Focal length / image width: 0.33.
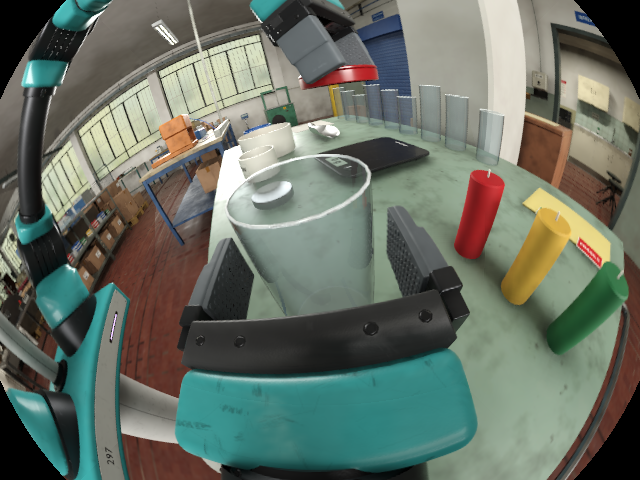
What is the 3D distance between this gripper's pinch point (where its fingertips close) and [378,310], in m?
0.07

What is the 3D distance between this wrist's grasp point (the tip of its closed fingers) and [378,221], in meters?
0.16

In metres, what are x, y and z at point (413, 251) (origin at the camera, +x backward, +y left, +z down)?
(-0.087, -0.041, 0.005)

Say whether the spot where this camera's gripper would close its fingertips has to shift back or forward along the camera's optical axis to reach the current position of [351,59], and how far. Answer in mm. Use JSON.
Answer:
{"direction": "forward", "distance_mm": 41}

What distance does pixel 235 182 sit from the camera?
1.607ft

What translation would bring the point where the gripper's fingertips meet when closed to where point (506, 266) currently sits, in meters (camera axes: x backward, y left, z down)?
(-0.036, -0.211, 0.026)

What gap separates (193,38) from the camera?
10.641 feet

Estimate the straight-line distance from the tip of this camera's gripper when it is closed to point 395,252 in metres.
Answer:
0.05

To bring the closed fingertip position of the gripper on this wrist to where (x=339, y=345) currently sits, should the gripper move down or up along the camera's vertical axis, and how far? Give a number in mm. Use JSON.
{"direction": "down", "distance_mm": 28}

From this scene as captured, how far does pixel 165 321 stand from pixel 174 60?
6.98m

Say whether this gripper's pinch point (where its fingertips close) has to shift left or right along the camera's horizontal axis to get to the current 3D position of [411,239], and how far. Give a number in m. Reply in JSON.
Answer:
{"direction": "right", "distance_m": 0.047}

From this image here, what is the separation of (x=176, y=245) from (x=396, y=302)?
8.227 ft

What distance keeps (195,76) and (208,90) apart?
2.224ft

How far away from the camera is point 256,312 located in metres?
0.20

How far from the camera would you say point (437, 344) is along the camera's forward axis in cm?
4.9

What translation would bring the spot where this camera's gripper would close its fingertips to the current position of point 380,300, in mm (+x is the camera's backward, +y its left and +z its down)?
(-50, -60, 52)

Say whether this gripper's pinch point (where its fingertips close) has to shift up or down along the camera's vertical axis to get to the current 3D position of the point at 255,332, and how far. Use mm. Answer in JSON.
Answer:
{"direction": "down", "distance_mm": 28}

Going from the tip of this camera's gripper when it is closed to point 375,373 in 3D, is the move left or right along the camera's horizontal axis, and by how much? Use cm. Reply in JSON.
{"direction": "right", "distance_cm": 2.0}

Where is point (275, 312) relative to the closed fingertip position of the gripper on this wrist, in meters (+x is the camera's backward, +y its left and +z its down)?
(-0.062, 0.039, 0.067)

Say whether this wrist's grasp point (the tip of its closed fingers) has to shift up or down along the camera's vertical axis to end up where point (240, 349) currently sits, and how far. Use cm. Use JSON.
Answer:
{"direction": "down", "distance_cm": 3.3}
